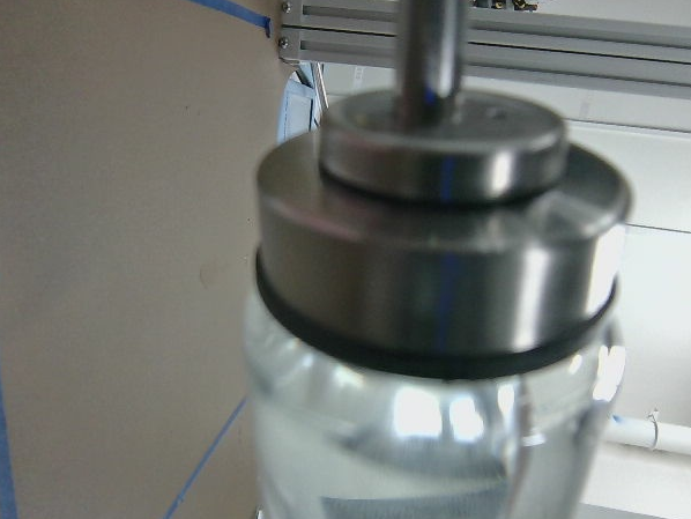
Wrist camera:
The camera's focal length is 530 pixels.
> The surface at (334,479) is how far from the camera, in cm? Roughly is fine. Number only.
23
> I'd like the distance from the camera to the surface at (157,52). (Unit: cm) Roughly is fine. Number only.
32
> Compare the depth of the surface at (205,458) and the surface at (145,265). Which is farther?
surface at (205,458)
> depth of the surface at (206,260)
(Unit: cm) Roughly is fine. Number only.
44
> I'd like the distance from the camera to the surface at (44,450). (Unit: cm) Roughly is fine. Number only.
27
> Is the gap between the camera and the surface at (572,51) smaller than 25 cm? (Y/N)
N.
